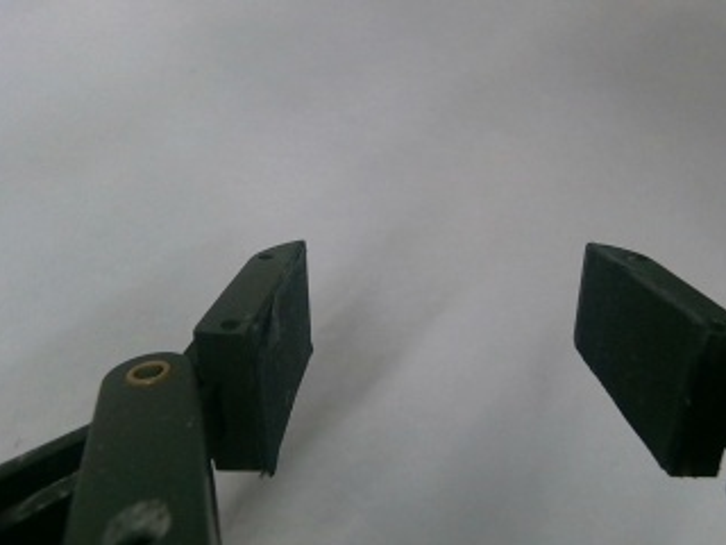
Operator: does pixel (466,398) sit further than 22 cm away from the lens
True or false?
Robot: false
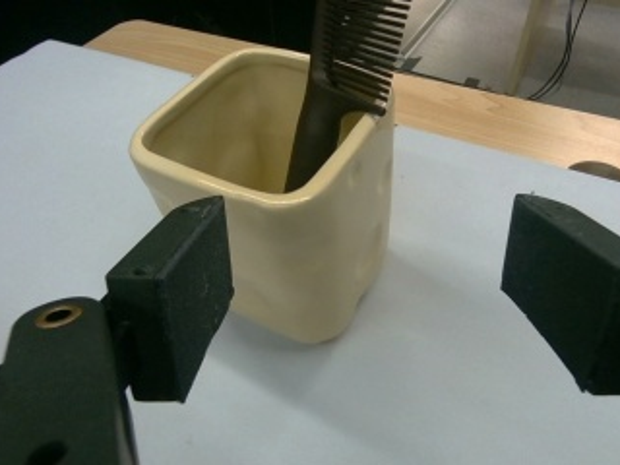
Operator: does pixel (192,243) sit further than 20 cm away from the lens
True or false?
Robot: false
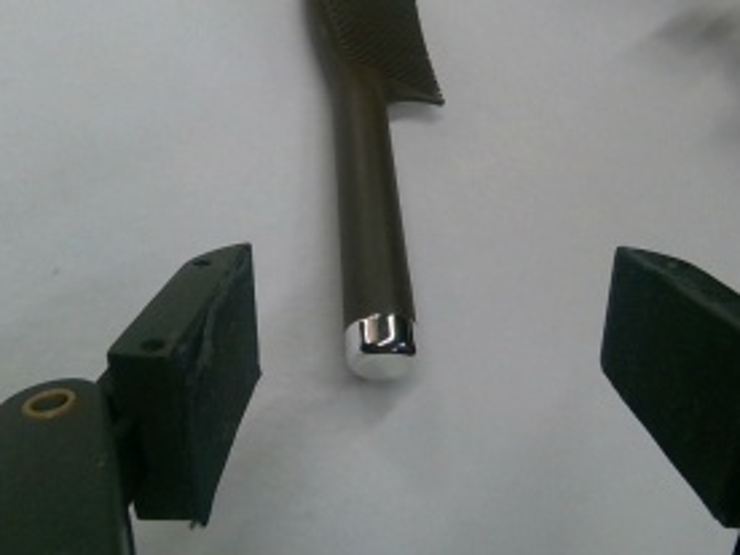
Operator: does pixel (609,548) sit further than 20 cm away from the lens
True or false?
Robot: false
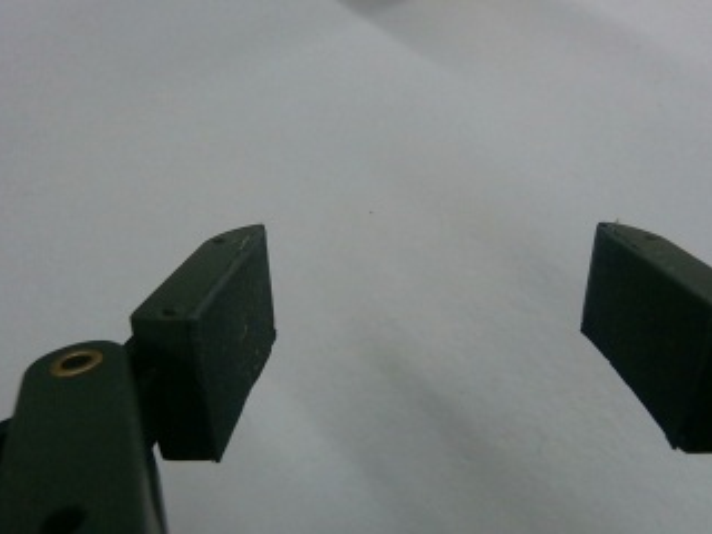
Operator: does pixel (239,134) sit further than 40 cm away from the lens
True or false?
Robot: false
